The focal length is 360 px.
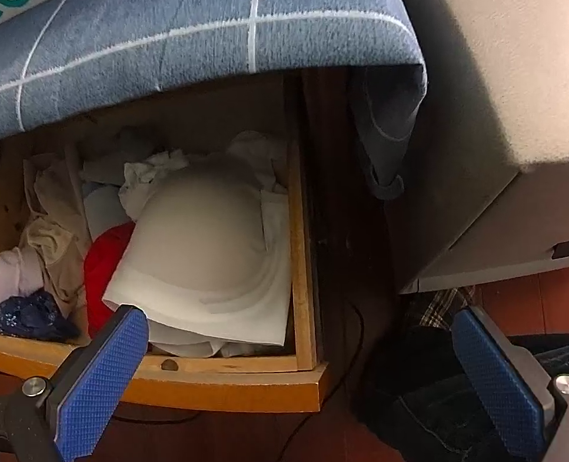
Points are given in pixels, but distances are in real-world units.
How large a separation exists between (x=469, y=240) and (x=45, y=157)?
0.462 meters

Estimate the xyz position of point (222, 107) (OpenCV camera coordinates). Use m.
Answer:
(-0.066, -0.129, 0.365)

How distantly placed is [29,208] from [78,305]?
0.510 ft

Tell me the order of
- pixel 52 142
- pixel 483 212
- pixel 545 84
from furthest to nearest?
1. pixel 52 142
2. pixel 483 212
3. pixel 545 84

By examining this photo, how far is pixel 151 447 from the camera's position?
0.532 meters

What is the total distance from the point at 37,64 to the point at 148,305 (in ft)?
0.520

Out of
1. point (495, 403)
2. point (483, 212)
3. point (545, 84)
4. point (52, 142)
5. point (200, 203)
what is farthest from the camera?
point (52, 142)

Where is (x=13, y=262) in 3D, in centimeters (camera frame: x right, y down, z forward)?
(-28.0, 3.9, 29.8)

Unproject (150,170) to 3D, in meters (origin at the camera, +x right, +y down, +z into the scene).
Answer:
(-0.115, -0.050, 0.293)

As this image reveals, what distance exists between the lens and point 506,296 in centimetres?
50.0

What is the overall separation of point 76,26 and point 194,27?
2.98 inches

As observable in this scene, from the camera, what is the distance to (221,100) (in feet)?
1.202

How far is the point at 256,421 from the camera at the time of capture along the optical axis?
0.525 m

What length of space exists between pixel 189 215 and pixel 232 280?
0.182ft

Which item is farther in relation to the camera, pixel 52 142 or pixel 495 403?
pixel 52 142

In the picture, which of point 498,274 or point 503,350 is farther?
point 498,274

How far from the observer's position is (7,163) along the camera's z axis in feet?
1.127

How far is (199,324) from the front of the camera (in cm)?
22.6

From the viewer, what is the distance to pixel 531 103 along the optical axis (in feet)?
0.394

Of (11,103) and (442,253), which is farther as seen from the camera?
(442,253)

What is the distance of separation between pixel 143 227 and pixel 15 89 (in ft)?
0.437

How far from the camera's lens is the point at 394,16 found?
0.370 feet

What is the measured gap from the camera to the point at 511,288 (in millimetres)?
502
